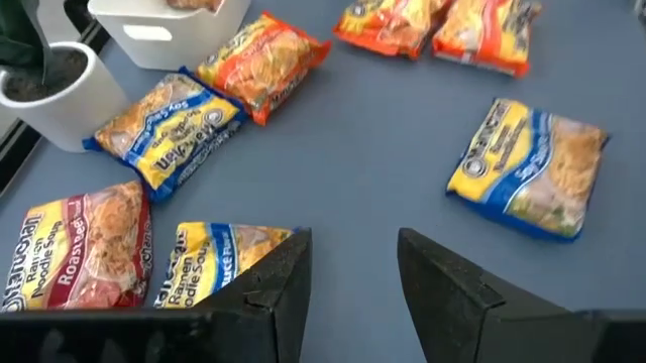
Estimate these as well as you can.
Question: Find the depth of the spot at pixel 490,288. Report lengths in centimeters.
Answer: 6.5 centimeters

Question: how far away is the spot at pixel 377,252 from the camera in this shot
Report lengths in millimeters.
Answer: 287 millimeters

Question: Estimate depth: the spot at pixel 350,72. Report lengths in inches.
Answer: 15.8 inches

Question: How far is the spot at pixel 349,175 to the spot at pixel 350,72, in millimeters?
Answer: 150 millimeters

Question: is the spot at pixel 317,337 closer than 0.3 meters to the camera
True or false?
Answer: True

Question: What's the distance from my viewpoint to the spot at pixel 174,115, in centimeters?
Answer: 34.6 centimeters

